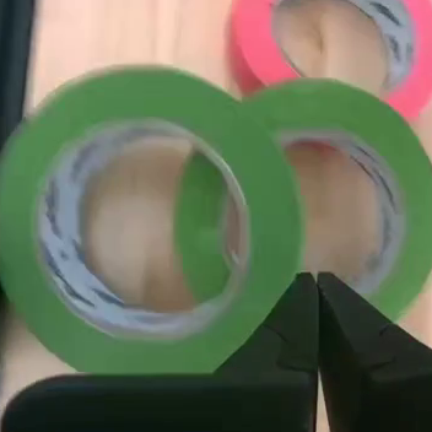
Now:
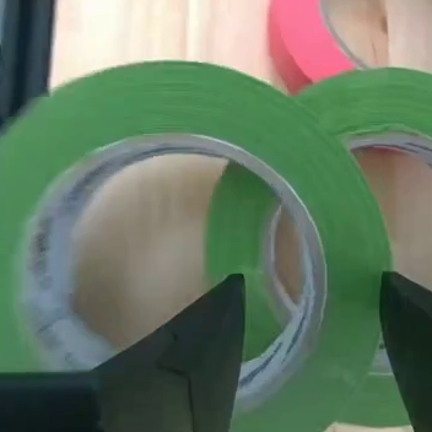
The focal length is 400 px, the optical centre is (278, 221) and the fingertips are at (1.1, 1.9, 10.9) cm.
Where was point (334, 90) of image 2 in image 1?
[278, 96]
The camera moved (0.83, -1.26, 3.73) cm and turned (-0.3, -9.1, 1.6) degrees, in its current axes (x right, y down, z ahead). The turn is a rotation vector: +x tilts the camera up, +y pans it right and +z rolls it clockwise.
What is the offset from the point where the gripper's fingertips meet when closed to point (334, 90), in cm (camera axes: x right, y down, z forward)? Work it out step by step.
Match in image 1: (278, 96)
Lens distortion: small
With the camera's turn undone = (278, 96) rotated by (0.3, 9.1, -1.6) degrees = (339, 91)
Shift in x = 339 − 334 = 5 px, too small to triangulate
Estimated depth ≈ 12.8 cm
Right of the camera = (x − centre x) × depth / focal length = (334 − 278) × 12.8 / 400 = 1.8 cm
Down from the camera = (y − centre y) × depth / focal length = (90 − 221) × 12.8 / 400 = -4.2 cm
From the fingertips = (right, down, depth) − fingertips = (1.8, -4.2, 12.8) − (1.1, 1.9, 10.9) = (0.7, -6.1, 1.9) cm
Between the fingers? no
